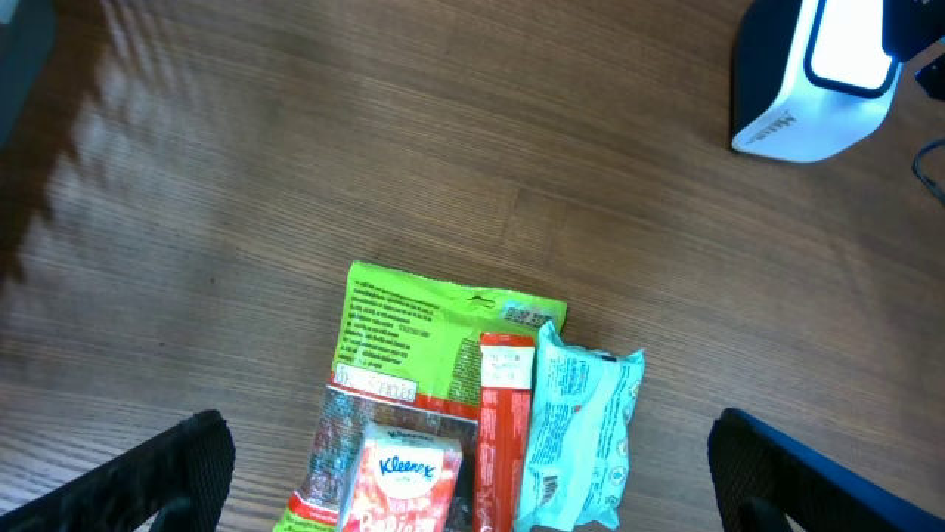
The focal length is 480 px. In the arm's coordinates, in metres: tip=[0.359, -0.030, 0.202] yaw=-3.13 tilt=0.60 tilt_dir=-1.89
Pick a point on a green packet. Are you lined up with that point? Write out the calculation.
Green packet: pixel (415, 318)
Spot straight below the gripper: (401, 358)
Offset right in the picture ~ 0.007 m
Offset up in the picture ~ 0.023 m
Picture right, in the arm's axes = (cos(yaw), sin(yaw)) = (cos(-3.13), sin(-3.13)) = (-1.000, -0.012)
Picture up, in the arm's axes = (-sin(yaw), cos(yaw)) = (0.012, -1.000)
Move = offset right * picture right + offset up * picture up = 0.007 * (-1.000, -0.012) + 0.023 * (0.012, -1.000) = (-0.007, -0.023) m
Goal = tip + move = (0.359, -0.030) + (-0.007, -0.023) = (0.352, -0.053) m
Length of the move = sqrt((-0.007)**2 + (-0.023)**2) = 0.024 m
Lined up (within 0.02 m)? 0.024 >= 0.02, so no
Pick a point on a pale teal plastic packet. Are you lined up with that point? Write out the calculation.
Pale teal plastic packet: pixel (576, 472)
Spot straight below the gripper: (401, 358)
Offset right in the picture ~ 0.107 m
Offset up in the picture ~ -0.069 m
Picture right, in the arm's axes = (cos(yaw), sin(yaw)) = (cos(-3.13), sin(-3.13)) = (-1.000, -0.012)
Picture up, in the arm's axes = (-sin(yaw), cos(yaw)) = (0.012, -1.000)
Move = offset right * picture right + offset up * picture up = 0.107 * (-1.000, -0.012) + (-0.069) * (0.012, -1.000) = (-0.108, 0.068) m
Goal = tip + move = (0.359, -0.030) + (-0.108, 0.068) = (0.251, 0.038) m
Length of the move = sqrt((-0.108)**2 + 0.068**2) = 0.128 m
Lined up (within 0.02 m)? 0.128 >= 0.02, so no
